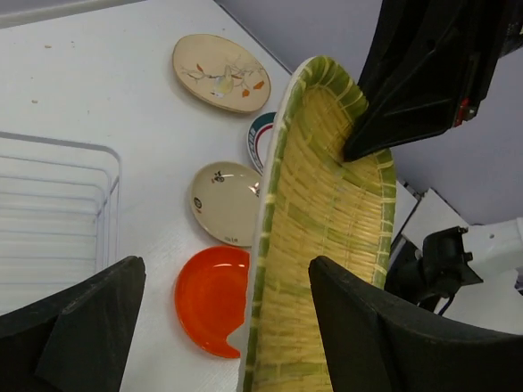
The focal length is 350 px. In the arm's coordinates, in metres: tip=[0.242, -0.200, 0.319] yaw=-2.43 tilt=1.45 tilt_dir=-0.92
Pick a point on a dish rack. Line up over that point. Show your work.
Dish rack: at (36, 200)
Spot straight below the gripper: (132, 364)
Error right in the picture ≈ -0.147 m
Error up in the picture ≈ 0.185 m
Picture right, in the arm's axes = (cos(yaw), sin(yaw)) = (cos(-2.43), sin(-2.43)) = (-0.757, -0.653)
Picture up, in the arm's axes = (-sin(yaw), cos(yaw)) = (0.653, -0.757)
Move = error right × picture right + error up × picture up = -0.147 × (-0.757, -0.653) + 0.185 × (0.653, -0.757) = (0.232, -0.044) m
New position = tip + move = (0.242, -0.200) + (0.232, -0.044) = (0.474, -0.244) m
Distance to move = √(0.232² + (-0.044)²) = 0.236 m
Lined up to begin with (within 0.02 m)? 0.236 ≥ 0.02, so no
